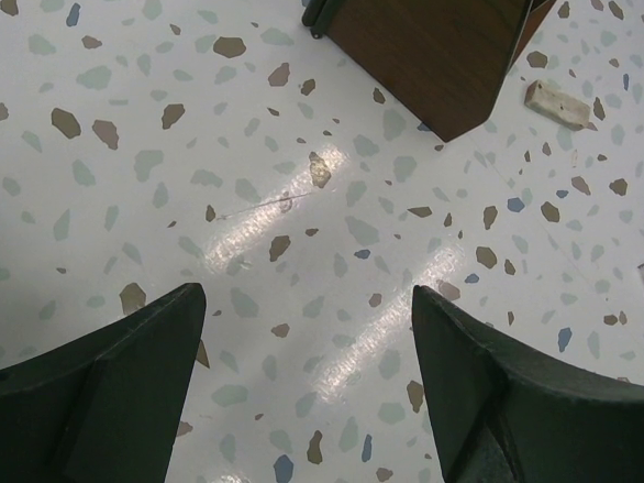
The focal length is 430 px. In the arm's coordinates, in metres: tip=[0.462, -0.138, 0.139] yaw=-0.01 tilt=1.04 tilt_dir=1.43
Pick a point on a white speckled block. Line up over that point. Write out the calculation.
White speckled block: pixel (546, 100)
Where the gripper would land: (268, 296)
Error right in the picture ≈ 0.214 m
Error up in the picture ≈ 0.154 m
Picture right, in the arm's axes = (cos(yaw), sin(yaw)) = (cos(-0.01), sin(-0.01)) = (1.000, -0.010)
Picture up, in the arm's axes = (-sin(yaw), cos(yaw)) = (0.010, 1.000)
Move = error right × picture right + error up × picture up = 0.214 × (1.000, -0.010) + 0.154 × (0.010, 1.000) = (0.216, 0.152) m
Target = tip + move = (0.462, -0.138) + (0.216, 0.152) = (0.678, 0.014) m
Distance to move = √(0.216² + 0.152²) = 0.264 m
Lined up before moving (within 0.02 m)? 0.264 ≥ 0.02, so no
